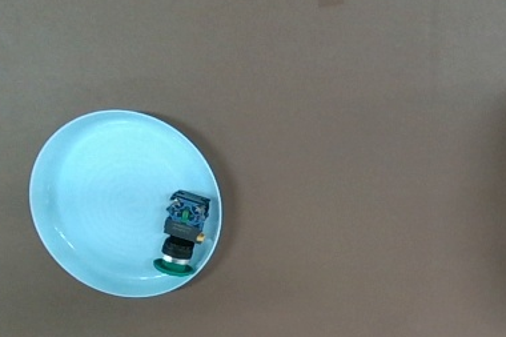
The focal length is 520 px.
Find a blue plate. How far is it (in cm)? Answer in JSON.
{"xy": [105, 175], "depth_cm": 50.2}
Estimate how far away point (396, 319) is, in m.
0.547
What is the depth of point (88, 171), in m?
0.501
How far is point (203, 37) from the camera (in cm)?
46.8
